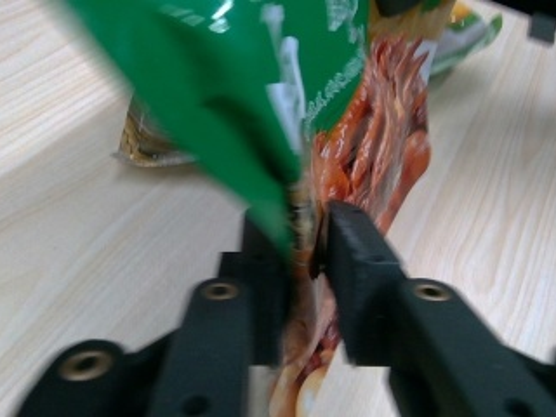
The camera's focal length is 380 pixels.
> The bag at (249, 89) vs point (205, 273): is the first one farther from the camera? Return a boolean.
False
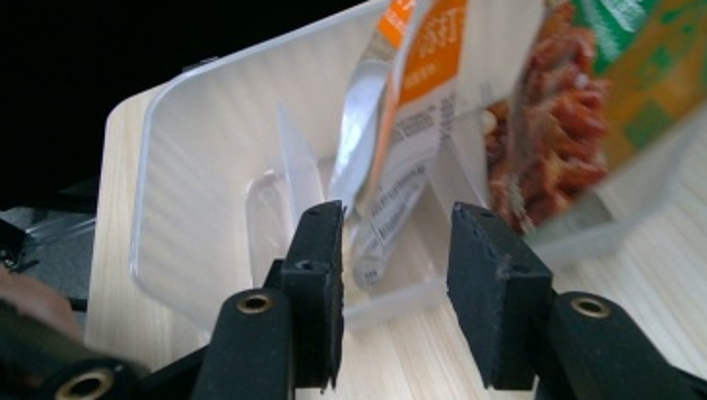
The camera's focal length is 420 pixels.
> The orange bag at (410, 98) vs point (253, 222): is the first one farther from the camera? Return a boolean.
False
